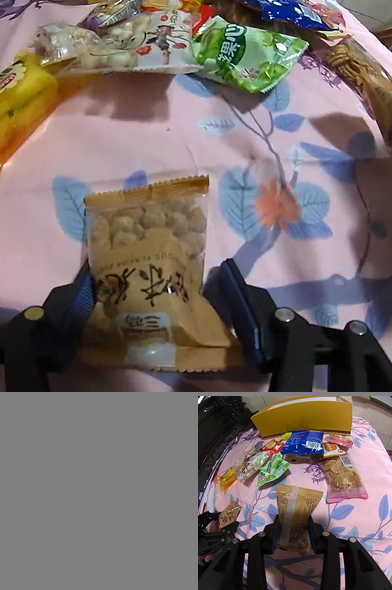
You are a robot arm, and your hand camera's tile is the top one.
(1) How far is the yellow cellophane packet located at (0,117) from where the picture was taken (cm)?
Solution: 11.7 centimeters
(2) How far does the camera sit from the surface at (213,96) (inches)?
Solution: 7.1 inches
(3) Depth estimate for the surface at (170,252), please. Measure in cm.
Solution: 9.6 centimeters
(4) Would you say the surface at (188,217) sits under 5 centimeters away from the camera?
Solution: No
